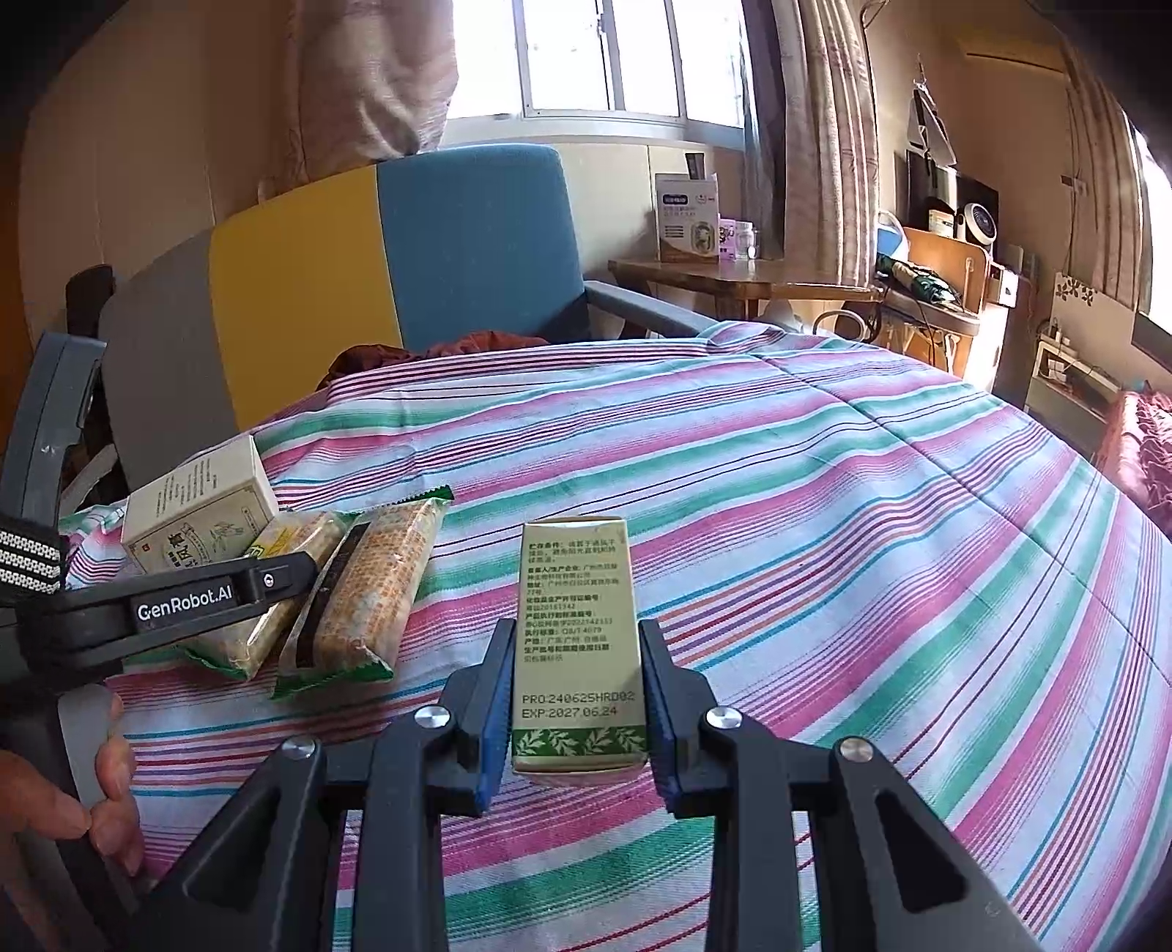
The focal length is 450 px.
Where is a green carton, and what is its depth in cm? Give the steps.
Position in the image: (579, 638)
Edge pixels: (515, 647), (638, 643)
Size in the image = √((638 - 515)² + (647 - 643)²) = 123 px
Actual size ≈ 2.9 cm
Depth = focal length · actual size / size in the image = 450 · 2.9 / 123 = 10.6 cm
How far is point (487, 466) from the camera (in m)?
0.271
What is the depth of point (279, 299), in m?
0.647
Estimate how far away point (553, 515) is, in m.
0.228
